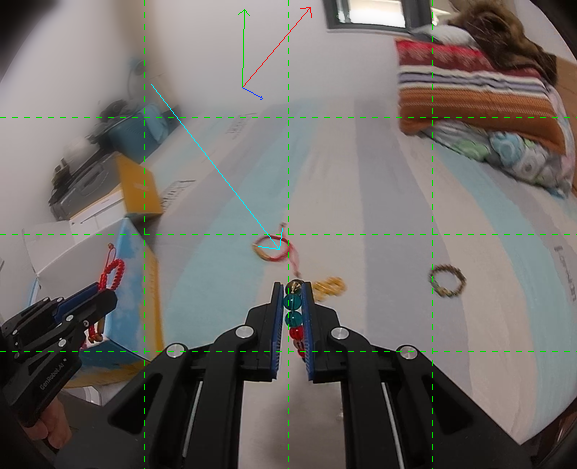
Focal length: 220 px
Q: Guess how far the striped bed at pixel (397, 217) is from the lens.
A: About 390 mm from the camera.
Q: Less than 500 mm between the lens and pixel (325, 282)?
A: yes
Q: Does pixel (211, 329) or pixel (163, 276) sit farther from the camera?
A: Pixel (163, 276), I'd say.
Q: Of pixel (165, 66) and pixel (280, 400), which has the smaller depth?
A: That's pixel (280, 400).
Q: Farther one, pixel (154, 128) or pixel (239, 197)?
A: It would be pixel (154, 128).
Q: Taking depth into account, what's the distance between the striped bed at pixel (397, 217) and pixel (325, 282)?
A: The distance is about 201 mm.
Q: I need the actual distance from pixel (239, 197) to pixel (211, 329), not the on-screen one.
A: 319 mm or so.
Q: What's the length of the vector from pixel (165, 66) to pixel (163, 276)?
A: They're about 1359 mm apart.
